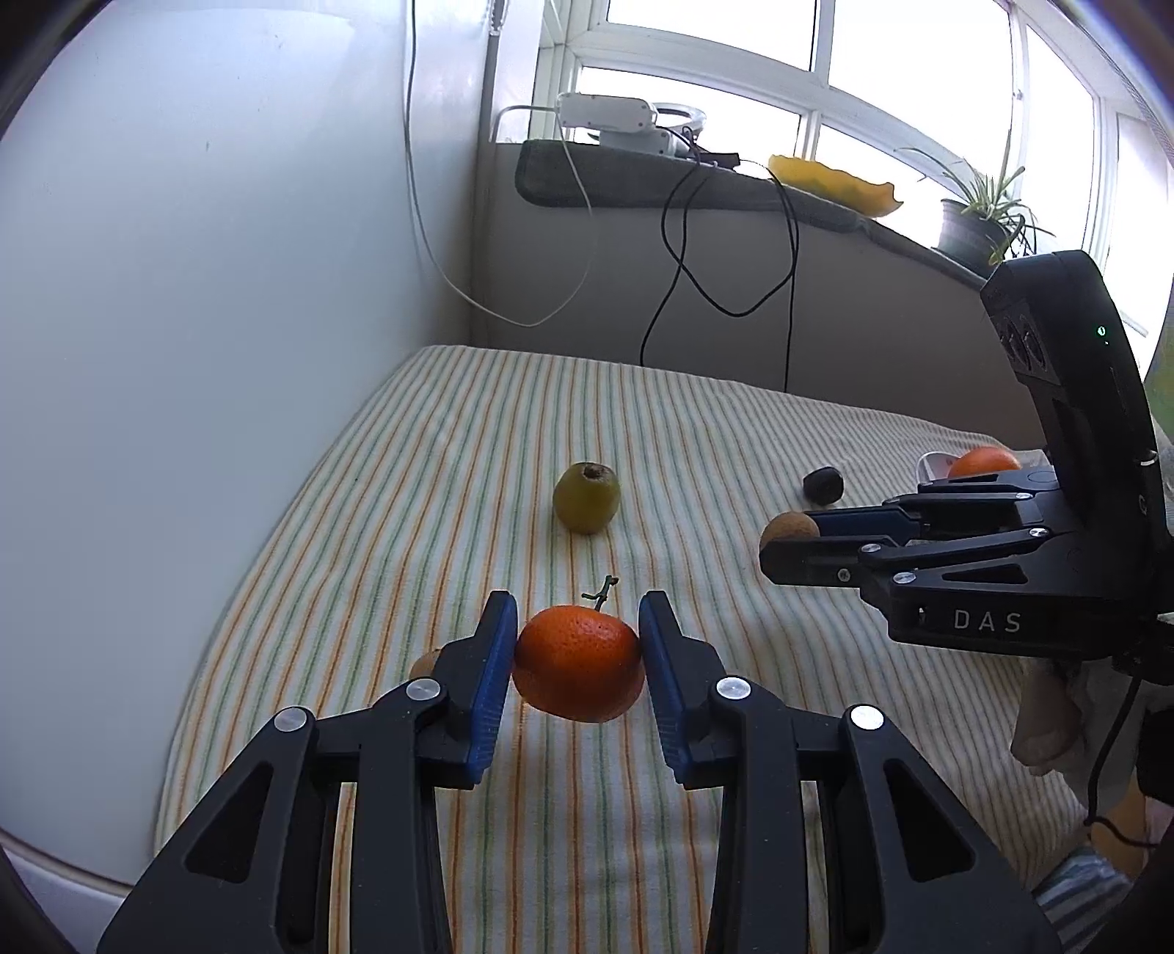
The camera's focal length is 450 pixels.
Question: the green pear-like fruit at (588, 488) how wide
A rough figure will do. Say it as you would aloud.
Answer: Thirty-one millimetres.

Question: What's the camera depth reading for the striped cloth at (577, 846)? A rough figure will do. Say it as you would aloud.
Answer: One hundred six millimetres.

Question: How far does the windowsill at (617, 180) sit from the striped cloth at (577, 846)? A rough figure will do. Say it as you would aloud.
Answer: Five hundred fifty-five millimetres.

